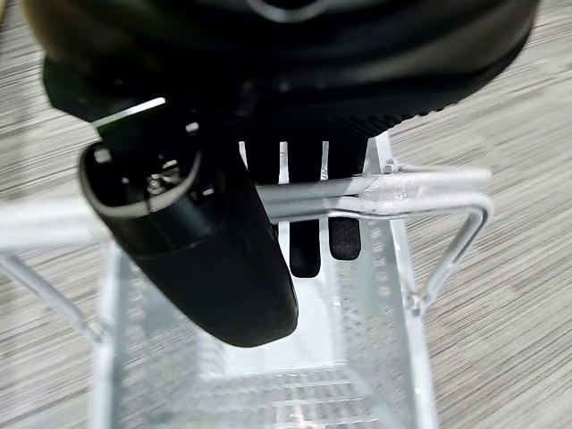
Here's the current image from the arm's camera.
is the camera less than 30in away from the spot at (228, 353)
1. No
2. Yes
2
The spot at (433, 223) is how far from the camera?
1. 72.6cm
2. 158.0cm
1
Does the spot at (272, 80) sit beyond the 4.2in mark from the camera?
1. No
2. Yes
1
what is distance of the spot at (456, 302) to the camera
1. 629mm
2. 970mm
1
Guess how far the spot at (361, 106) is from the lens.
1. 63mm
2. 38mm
1
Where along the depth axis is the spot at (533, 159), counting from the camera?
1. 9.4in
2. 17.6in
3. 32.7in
3
